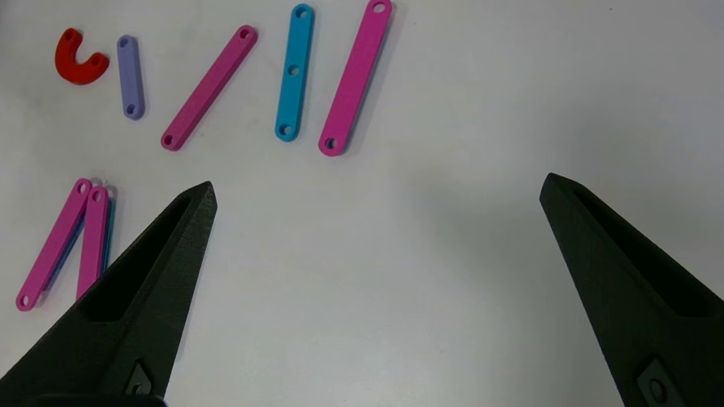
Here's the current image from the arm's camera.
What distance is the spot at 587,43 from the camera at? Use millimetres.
about 299 mm

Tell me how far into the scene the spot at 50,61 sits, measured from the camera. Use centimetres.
about 42.8 cm

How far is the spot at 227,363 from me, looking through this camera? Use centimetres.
about 31.5 cm

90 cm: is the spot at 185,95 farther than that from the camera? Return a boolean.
false

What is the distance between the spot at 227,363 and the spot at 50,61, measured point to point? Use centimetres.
about 36.6 cm

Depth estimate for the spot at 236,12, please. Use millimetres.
about 379 mm

